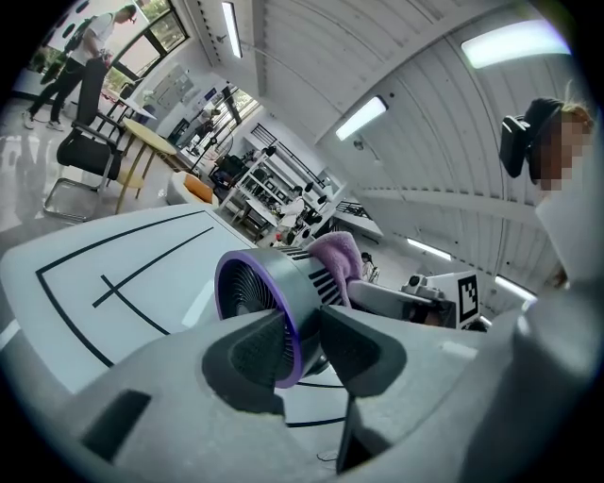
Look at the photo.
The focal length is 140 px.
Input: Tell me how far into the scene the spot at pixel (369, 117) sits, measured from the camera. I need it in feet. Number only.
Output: 4.5
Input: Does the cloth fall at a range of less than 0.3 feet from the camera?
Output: no
